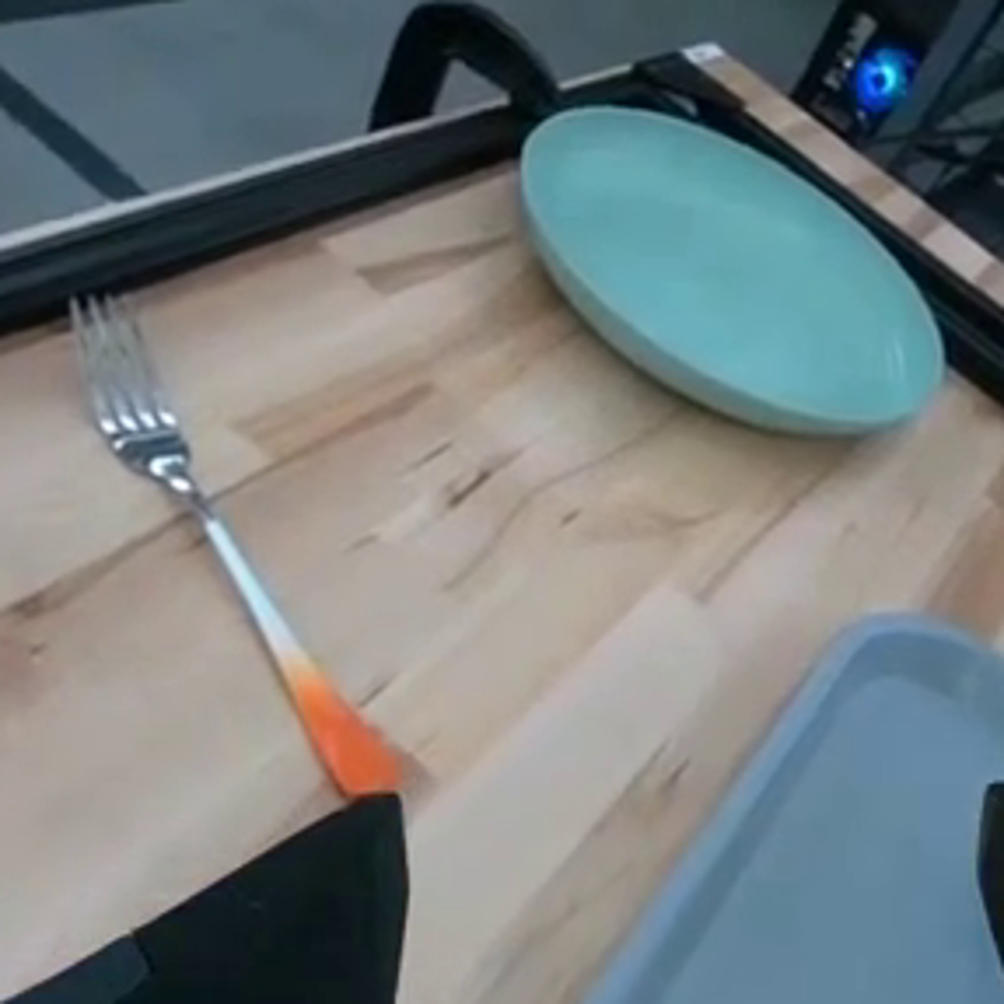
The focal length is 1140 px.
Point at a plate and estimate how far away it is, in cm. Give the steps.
Position in the image: (722, 274)
Opposite edges: (525, 151), (926, 401)
Size in the image = √((926 - 525)² + (401 - 151)²) = 473 px
Physical size ≈ 24.6 cm
Depth = focal length × physical size / size in the image = 1140 × 24.6 / 473 = 59.3 cm
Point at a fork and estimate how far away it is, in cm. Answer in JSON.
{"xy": [138, 421], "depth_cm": 40.3}
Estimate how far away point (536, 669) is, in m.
0.414
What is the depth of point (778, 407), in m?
0.533
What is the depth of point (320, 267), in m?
0.500
